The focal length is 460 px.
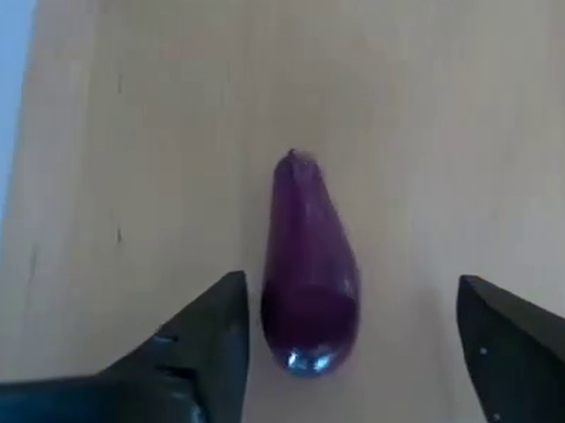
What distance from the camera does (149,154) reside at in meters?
0.14

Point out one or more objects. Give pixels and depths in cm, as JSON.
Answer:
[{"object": "small purple pod", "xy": [311, 259], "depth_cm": 10.7}]

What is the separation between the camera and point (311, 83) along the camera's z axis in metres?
0.14

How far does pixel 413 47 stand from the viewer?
0.467 feet

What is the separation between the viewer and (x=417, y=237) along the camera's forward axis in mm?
128

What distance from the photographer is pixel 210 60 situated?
0.482ft

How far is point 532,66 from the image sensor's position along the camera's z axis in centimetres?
13.8

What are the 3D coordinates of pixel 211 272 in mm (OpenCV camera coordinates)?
(-19, 17, 130)

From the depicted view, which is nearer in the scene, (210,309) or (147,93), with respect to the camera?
(210,309)

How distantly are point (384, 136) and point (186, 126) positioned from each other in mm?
59

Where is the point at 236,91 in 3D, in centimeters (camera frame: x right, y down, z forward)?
(-1.4, -3.6, 14.4)

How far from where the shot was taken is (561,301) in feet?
0.39

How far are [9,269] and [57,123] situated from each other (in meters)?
0.04

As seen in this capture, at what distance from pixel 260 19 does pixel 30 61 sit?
7.3cm

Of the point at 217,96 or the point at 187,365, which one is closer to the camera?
the point at 187,365

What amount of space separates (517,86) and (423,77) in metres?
0.03

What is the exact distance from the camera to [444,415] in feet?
0.38
